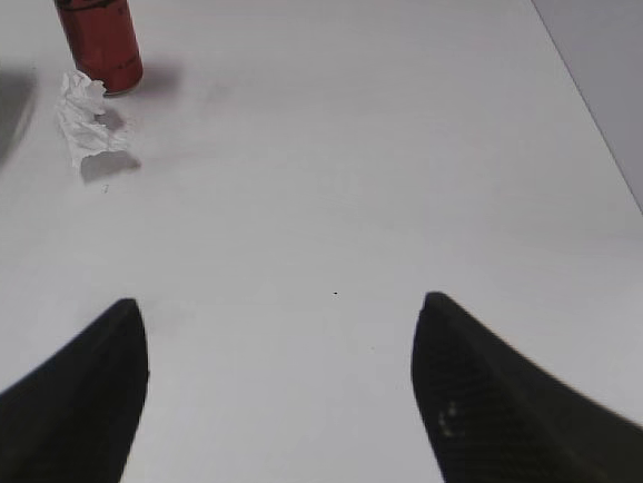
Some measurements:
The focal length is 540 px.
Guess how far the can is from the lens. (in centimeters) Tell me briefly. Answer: 47.8 cm, roughly.
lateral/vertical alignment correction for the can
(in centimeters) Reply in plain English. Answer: Needs 15.3 cm left and 3.1 cm up to point at the can.
